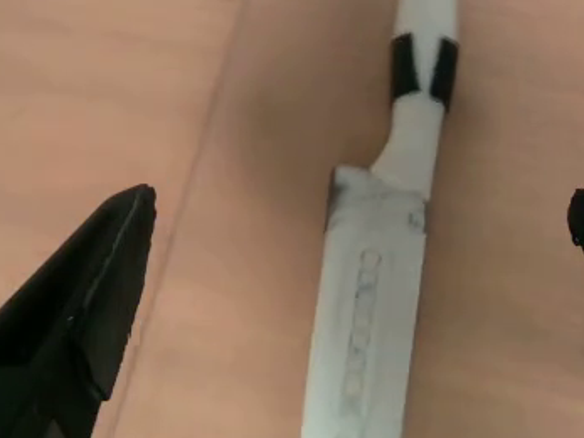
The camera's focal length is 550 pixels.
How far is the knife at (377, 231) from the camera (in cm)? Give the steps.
Real size ≈ 4.6 cm
Opposite edges: (327, 224), (424, 238)
Apparent size = √((424 − 327)² + (238 − 224)²) = 98 px
Distance from the camera = focal length × real size / apparent size = 550 × 4.6 / 98 = 25.8 cm
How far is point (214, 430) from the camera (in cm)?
25.1
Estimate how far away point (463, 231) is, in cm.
27.4
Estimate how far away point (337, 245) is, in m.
0.261
